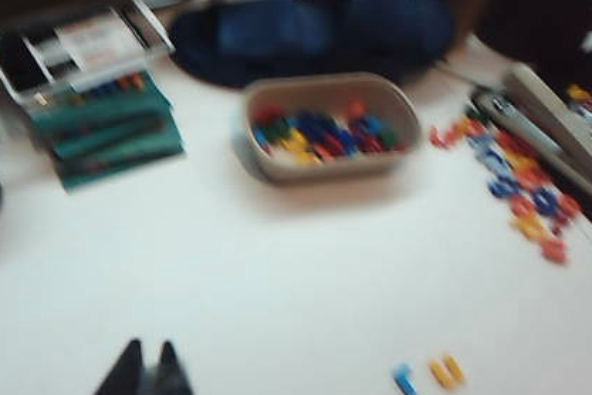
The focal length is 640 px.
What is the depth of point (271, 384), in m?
0.523
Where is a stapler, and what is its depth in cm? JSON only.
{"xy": [523, 108], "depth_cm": 75.3}
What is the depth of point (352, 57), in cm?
71.6
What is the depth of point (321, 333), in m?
0.559
